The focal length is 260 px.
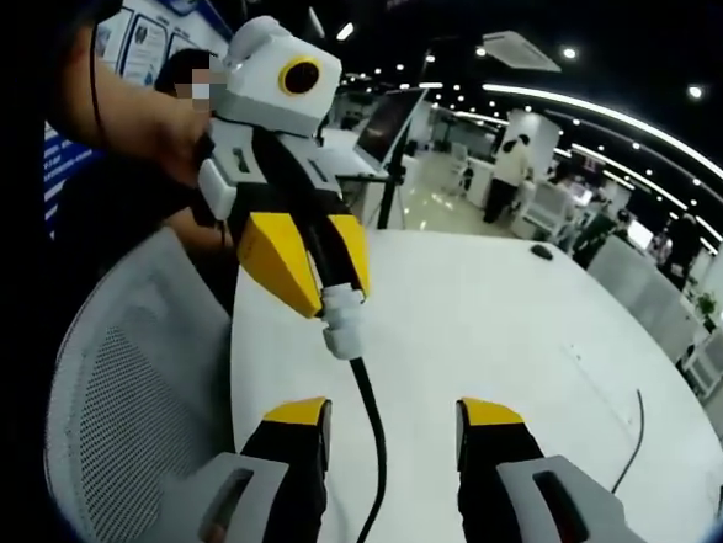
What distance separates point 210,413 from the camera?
22.8cm

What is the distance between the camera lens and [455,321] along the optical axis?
1.402 feet

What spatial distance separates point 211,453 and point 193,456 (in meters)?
0.023

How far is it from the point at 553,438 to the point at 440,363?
21.8cm

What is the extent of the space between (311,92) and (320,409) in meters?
0.176

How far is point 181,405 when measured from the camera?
7.83 inches

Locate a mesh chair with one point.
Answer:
(127, 389)

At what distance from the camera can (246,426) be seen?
0.226 meters

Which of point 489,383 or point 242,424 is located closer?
point 242,424

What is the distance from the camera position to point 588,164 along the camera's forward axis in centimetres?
222.4

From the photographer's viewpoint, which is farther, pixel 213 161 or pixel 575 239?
pixel 575 239

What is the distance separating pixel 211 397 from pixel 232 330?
109mm

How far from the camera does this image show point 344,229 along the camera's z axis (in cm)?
13.5

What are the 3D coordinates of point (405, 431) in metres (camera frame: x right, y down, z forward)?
(0.047, 0.182, 0.253)

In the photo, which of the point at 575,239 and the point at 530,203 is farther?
the point at 530,203

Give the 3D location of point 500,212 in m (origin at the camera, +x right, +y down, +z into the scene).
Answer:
(2.036, -0.888, 3.393)

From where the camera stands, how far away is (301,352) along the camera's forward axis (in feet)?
1.072

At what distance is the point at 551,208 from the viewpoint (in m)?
2.310
